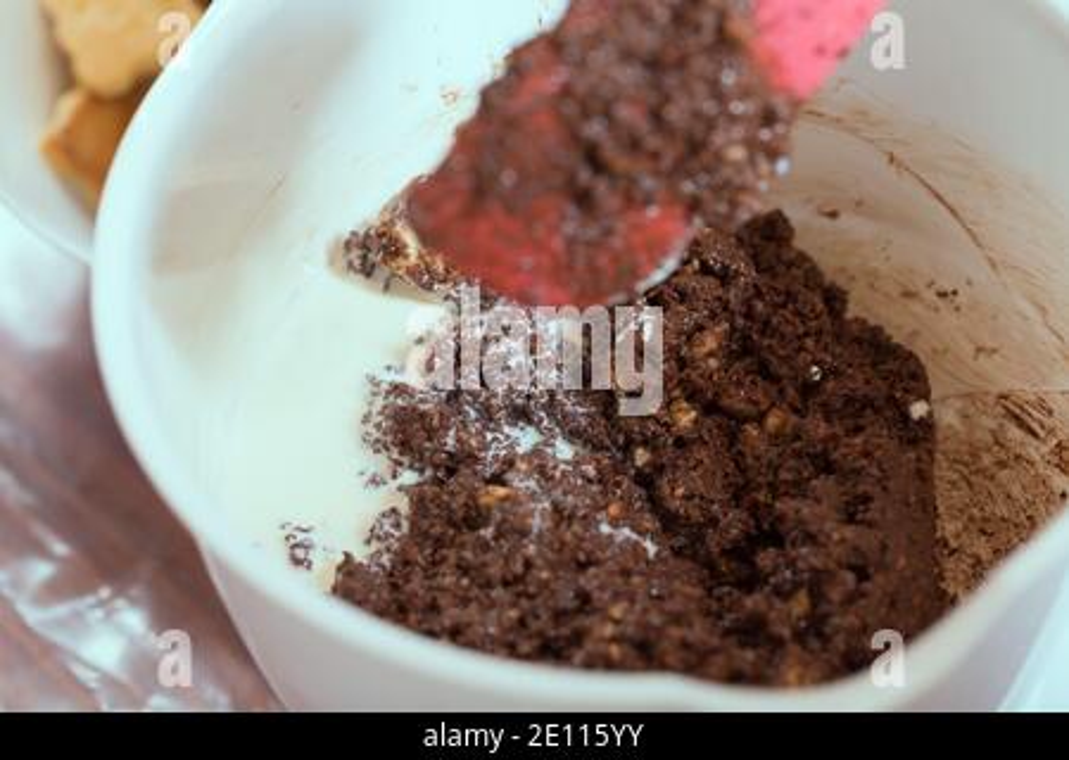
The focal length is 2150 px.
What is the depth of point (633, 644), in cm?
43.5
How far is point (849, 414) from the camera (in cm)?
50.4
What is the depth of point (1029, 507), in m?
0.51
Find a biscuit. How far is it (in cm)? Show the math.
Pixel: (86, 138)
Opposite edges: (70, 181), (100, 98)
Size in pixels = √((100 − 70)² + (181 − 98)²) = 88 px
Physical size ≈ 2.2 cm
Distance from the camera = focal length × physical size / size in pixels = 2150 × 2.2 / 88 = 53.8 cm
